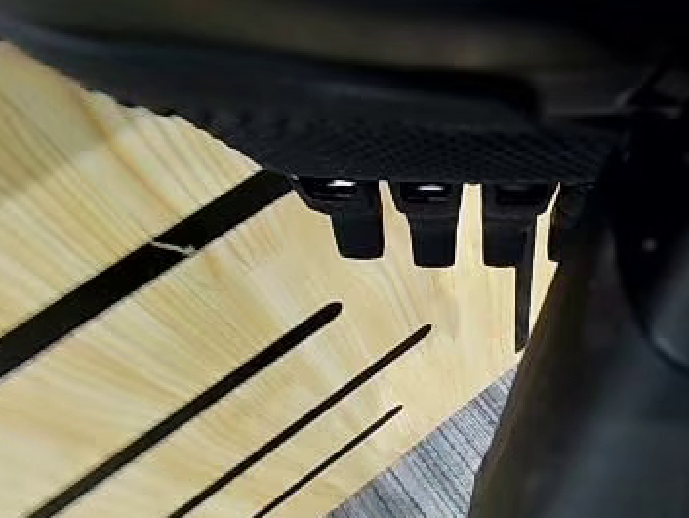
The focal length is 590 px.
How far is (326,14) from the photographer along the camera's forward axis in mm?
53

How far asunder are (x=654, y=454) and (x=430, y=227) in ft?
0.371

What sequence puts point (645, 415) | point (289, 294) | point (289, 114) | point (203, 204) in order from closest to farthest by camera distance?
point (645, 415) → point (289, 114) → point (203, 204) → point (289, 294)

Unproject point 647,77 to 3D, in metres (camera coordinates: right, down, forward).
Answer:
(0.026, -0.016, 0.050)

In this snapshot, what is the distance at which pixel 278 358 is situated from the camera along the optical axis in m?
0.331

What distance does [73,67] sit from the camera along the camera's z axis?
0.229 feet

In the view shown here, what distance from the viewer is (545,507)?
0.193 ft

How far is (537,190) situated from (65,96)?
0.396ft

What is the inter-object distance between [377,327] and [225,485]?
157mm

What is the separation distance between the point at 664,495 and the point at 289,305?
25.9 centimetres

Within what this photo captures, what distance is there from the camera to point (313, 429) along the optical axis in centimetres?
43.4

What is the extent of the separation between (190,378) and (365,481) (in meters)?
0.364

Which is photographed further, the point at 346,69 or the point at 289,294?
the point at 289,294

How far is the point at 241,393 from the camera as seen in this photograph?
13.23 inches

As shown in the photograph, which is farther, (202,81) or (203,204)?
(203,204)

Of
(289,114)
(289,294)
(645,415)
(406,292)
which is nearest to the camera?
(645,415)

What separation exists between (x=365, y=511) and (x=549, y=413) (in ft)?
2.008

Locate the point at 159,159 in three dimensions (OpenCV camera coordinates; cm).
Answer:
(-5.5, -2.9, 20.6)

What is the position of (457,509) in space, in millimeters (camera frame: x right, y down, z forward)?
(114, 260, 585)

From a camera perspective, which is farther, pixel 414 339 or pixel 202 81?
pixel 414 339

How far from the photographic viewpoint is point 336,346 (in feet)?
1.174

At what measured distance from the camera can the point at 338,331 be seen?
0.348 m

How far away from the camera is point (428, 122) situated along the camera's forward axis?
66mm
